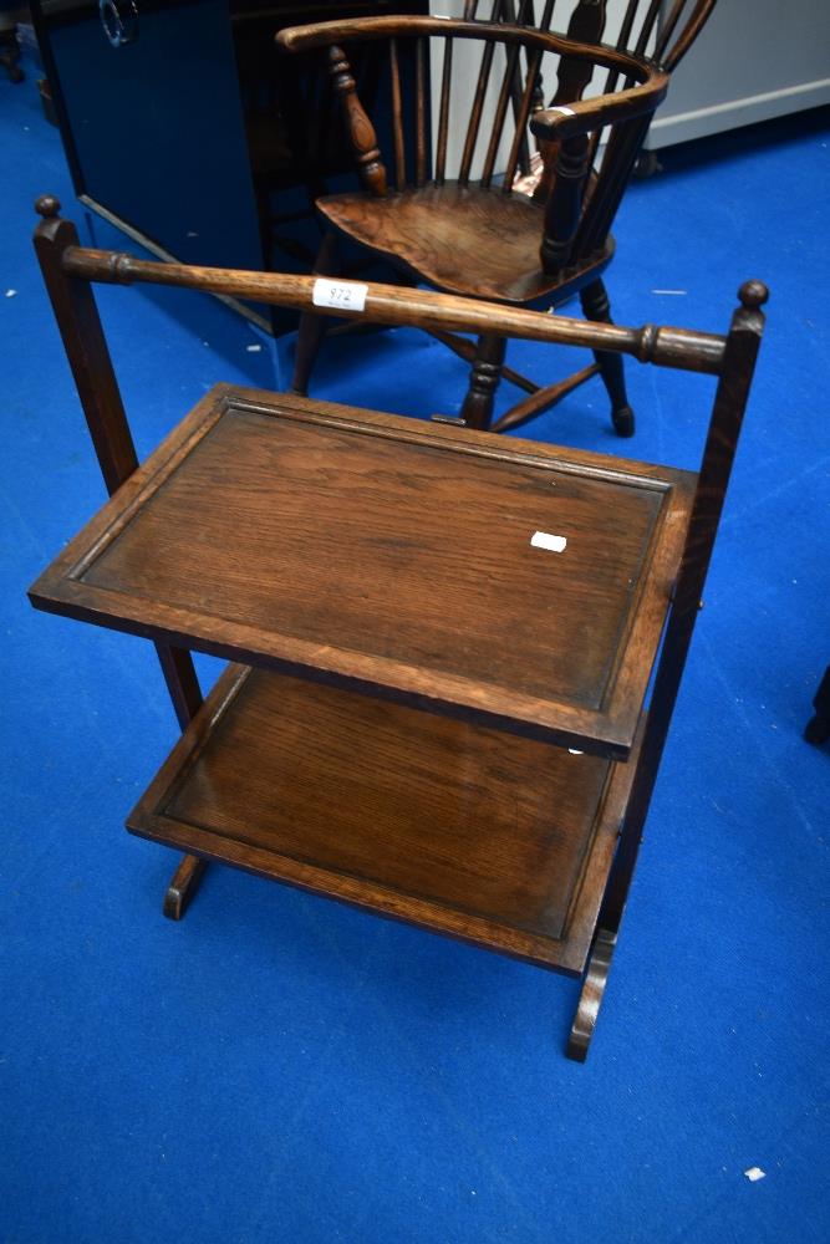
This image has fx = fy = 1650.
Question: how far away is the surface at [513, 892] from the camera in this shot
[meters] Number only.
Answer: 1.566

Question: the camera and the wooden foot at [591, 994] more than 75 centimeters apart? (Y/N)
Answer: Y

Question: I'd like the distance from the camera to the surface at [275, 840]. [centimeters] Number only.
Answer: 162.4

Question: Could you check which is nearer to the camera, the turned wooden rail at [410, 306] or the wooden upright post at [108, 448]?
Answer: turned wooden rail

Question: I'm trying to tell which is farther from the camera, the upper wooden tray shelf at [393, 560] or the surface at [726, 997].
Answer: surface at [726, 997]

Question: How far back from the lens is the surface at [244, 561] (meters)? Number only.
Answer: 1.440

